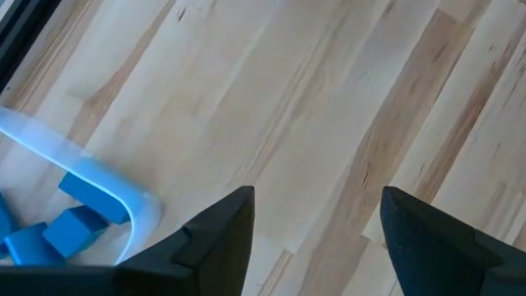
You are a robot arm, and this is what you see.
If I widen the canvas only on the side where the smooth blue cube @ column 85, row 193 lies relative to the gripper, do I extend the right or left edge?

Left.

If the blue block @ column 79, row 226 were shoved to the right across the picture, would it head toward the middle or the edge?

The middle.

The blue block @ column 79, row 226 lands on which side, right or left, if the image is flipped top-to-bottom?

Left.

